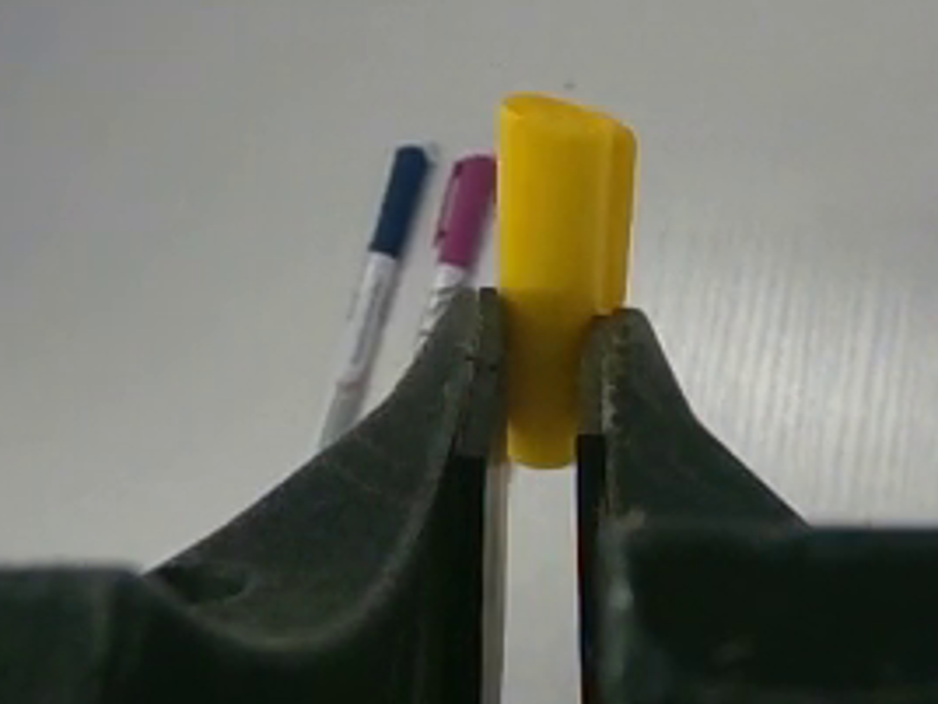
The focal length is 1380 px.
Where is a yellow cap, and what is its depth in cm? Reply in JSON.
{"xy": [565, 155], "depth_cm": 13.7}
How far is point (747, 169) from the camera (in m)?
0.431
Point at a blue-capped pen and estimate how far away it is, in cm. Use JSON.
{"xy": [407, 173], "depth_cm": 50.7}
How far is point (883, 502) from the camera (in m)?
0.362
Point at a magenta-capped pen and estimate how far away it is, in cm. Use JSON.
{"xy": [463, 218], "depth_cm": 48.2}
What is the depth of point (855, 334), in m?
0.387
